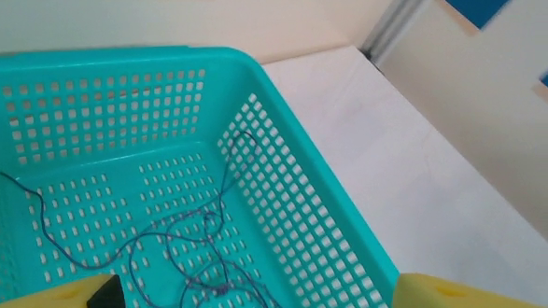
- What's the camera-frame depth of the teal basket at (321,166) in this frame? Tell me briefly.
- Roughly 30.1 cm.
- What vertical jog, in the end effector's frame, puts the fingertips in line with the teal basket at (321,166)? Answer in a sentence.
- Shift 6.6 cm down.
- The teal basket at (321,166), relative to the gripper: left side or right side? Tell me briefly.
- Right, judging by the image.
